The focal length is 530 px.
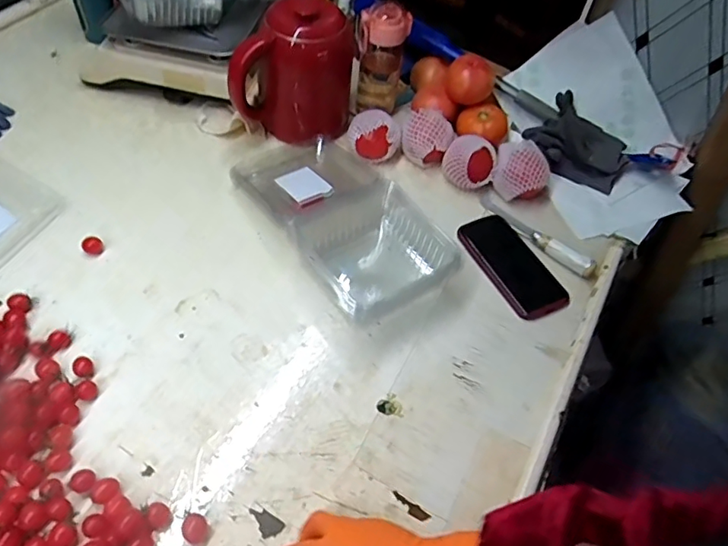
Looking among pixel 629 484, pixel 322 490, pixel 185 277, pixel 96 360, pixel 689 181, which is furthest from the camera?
pixel 629 484

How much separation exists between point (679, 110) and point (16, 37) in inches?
48.01

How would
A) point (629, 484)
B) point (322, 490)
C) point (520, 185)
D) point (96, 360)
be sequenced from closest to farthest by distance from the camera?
point (322, 490) < point (96, 360) < point (520, 185) < point (629, 484)

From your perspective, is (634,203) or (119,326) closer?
(119,326)

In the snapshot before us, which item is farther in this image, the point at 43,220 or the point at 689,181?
the point at 689,181

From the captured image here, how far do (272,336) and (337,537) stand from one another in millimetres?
262

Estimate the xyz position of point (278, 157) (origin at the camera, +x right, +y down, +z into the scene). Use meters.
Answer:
(-0.142, -0.190, 0.859)

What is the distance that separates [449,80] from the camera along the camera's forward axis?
886mm

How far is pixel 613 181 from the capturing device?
2.818ft

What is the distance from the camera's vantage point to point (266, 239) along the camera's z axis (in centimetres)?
76.0

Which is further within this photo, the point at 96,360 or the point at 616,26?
the point at 616,26

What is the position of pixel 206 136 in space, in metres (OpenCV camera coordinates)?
(-0.260, -0.225, 0.857)

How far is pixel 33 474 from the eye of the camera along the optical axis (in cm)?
51.6

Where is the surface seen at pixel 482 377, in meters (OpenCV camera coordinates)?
(0.143, 0.127, 0.655)

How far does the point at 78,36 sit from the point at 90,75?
21.0cm

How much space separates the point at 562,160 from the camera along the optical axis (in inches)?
34.35

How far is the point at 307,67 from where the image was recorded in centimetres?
81.9

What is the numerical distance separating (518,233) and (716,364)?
1.694ft

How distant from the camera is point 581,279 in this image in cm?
75.5

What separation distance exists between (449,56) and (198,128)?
1.514ft

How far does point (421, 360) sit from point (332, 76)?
0.483m

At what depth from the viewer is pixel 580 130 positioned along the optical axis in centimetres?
88.0

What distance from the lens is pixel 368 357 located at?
2.156 feet
